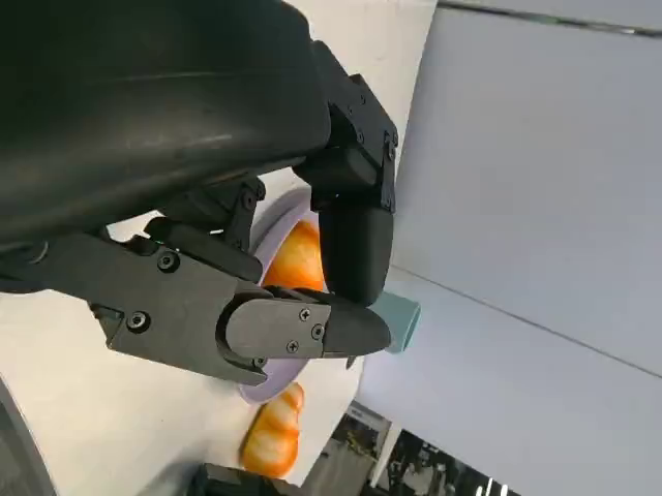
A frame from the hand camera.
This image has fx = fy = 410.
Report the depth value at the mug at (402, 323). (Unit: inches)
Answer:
roughly 23.4 inches
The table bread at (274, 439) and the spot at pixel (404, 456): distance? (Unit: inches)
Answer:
roughly 121.6 inches
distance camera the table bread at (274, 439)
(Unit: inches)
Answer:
roughly 17.1 inches
